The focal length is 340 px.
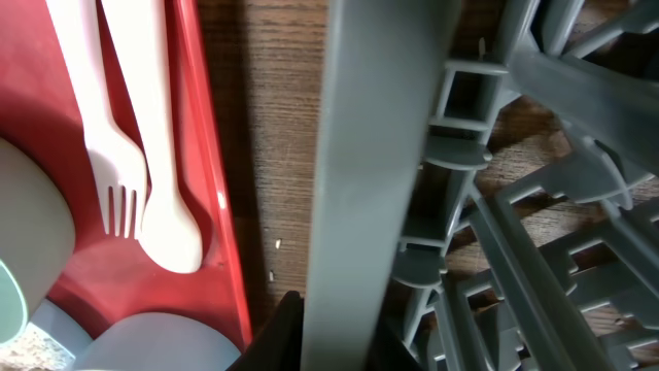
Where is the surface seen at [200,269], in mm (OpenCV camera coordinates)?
(-71, 48, 186)

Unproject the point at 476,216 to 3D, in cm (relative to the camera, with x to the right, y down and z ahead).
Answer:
(6.3, 1.4, 14.0)

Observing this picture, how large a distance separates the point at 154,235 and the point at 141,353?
2.78 inches

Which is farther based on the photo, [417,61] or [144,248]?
[144,248]

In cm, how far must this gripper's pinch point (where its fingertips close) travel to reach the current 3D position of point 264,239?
8.4

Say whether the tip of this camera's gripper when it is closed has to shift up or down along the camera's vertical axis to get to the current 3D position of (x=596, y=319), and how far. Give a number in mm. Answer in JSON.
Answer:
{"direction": "down", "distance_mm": 34}

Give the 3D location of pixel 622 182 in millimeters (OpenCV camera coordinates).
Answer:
(99, -1, 111)

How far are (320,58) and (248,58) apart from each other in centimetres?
2.8

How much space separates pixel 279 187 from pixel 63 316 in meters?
0.188

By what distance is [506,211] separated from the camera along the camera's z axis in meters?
0.134

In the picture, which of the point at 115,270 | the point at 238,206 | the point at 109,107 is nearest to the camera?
the point at 109,107

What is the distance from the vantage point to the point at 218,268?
0.184 m

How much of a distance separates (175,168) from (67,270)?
0.116 m

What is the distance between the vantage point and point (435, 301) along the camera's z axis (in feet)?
0.557

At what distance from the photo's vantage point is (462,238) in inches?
6.19

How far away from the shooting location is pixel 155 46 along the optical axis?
0.120 metres

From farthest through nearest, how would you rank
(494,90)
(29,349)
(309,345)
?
1. (29,349)
2. (494,90)
3. (309,345)

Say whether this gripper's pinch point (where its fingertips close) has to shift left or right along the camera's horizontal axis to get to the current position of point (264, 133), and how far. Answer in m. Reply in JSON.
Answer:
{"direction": "left", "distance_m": 0.026}

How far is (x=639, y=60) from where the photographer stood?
0.110 m

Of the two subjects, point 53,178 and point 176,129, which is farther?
point 53,178

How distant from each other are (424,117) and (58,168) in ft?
0.611

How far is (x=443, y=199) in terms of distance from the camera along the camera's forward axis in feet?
0.479

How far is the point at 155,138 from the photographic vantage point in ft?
0.463

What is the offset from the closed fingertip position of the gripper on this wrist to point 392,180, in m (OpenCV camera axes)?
(0.009, -0.035, -0.050)

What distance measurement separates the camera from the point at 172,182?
0.154 metres

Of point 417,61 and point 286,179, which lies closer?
point 417,61
